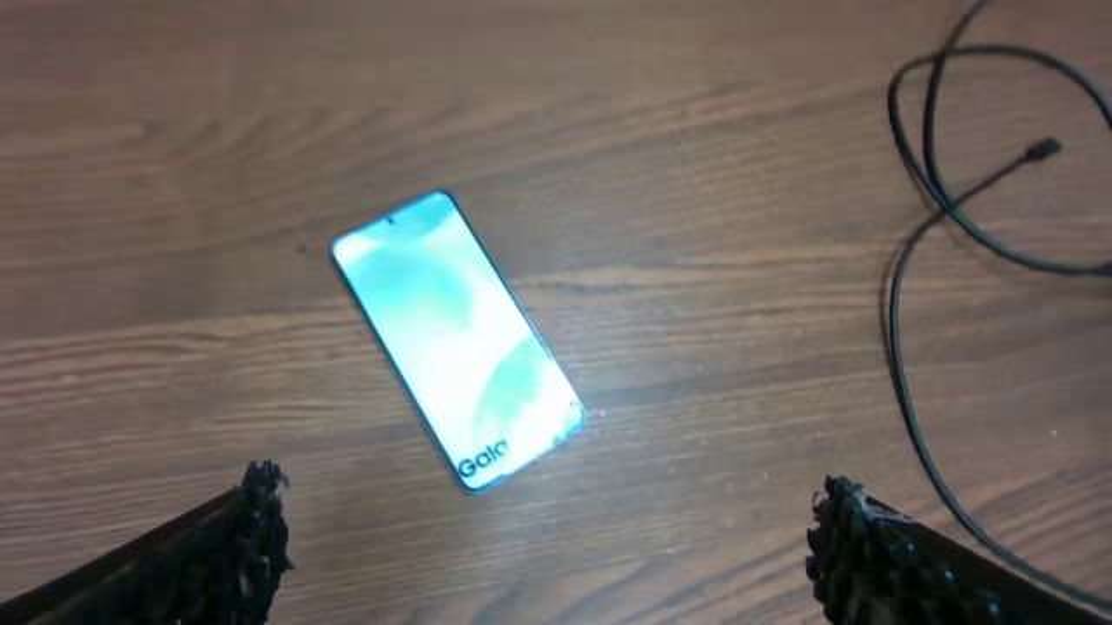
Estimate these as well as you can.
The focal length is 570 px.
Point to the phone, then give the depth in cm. (456,339), 30.5 cm
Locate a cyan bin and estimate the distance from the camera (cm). This image doesn't seem to have a cyan bin in it.
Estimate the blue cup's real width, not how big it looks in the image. There isn't a blue cup in this view.
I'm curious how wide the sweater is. I'd need a view that shows the sweater, and this one doesn't.
